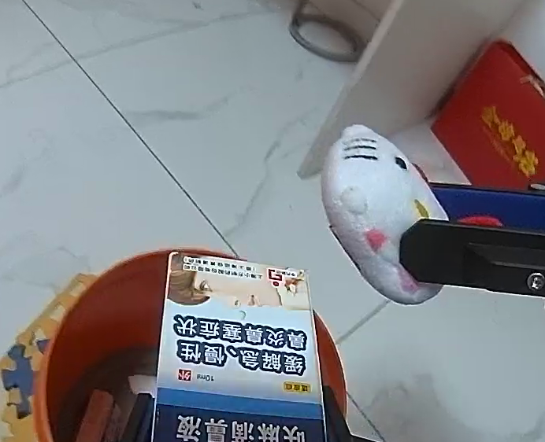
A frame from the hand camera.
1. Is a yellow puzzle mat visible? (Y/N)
Y
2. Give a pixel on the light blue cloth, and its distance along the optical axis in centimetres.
I can't answer that: there isn't a light blue cloth in the photo.
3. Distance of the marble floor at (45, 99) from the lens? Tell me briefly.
It's roughly 89.0 cm from the lens.
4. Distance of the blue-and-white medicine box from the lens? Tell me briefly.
10.1 cm from the camera.
